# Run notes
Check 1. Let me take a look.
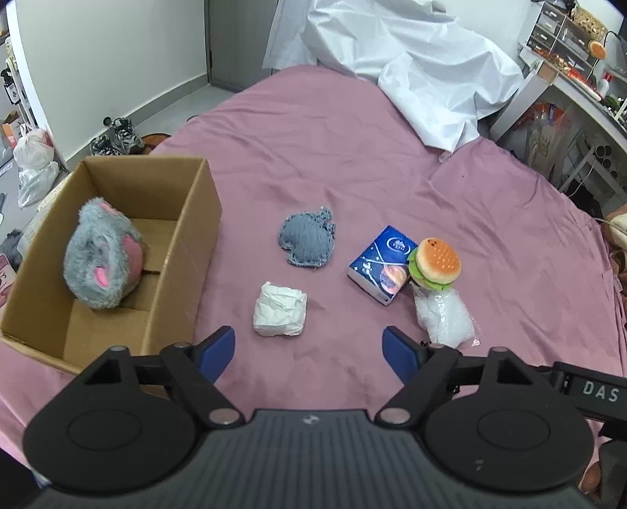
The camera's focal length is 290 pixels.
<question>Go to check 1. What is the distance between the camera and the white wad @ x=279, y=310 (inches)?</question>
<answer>9.6 in</answer>
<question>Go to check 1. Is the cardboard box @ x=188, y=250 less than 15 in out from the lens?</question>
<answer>Yes</answer>
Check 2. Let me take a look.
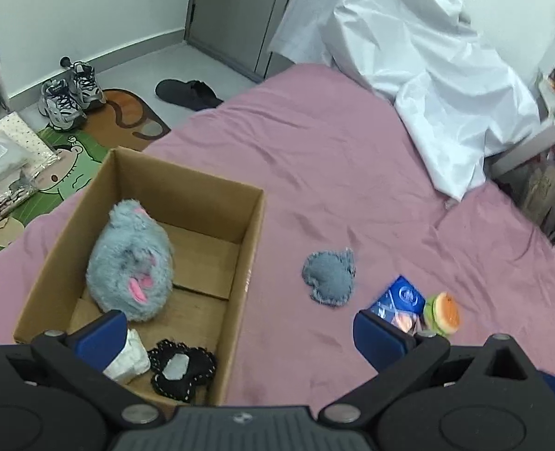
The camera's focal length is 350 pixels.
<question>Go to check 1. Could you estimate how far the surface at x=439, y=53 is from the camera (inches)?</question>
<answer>20.9 in</answer>
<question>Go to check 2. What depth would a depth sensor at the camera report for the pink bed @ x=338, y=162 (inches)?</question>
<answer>20.1 in</answer>
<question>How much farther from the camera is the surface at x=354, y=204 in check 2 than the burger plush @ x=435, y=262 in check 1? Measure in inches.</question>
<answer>8.5 in</answer>
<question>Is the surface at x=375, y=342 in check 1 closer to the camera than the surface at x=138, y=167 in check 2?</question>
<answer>Yes</answer>
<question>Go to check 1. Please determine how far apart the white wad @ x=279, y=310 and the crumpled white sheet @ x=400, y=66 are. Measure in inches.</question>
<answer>24.0 in</answer>
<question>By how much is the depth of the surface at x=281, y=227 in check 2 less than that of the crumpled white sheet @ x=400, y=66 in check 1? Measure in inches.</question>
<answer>4.8 in</answer>
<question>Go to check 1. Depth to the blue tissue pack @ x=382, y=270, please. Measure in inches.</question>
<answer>10.9 in</answer>
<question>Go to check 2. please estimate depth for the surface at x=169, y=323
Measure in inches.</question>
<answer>12.3 in</answer>
